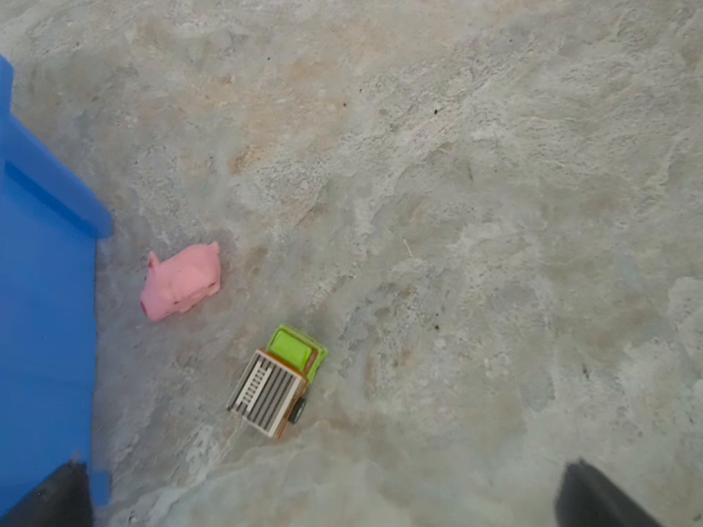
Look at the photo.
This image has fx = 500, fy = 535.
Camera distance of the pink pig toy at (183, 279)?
26.2 centimeters
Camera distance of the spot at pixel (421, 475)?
26.2 centimeters
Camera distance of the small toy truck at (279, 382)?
23.9 centimeters
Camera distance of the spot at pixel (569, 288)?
28.4 centimeters
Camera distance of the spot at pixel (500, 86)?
32.0 centimeters
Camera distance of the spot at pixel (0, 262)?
20.2 centimeters
